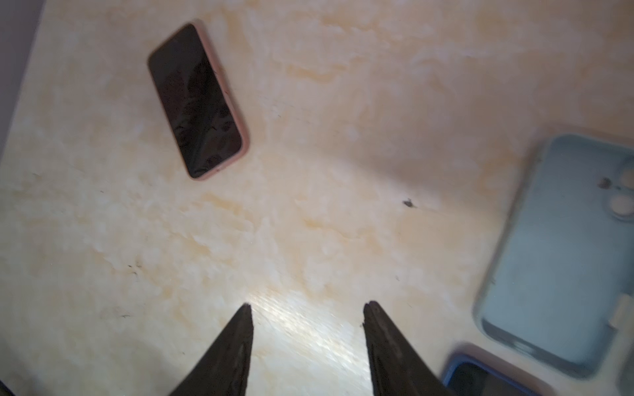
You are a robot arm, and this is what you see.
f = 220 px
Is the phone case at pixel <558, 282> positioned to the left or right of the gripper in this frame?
right
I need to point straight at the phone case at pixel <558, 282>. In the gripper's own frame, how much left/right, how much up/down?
0.176 m right, 0.037 m down
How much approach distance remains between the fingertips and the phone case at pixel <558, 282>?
0.053 m
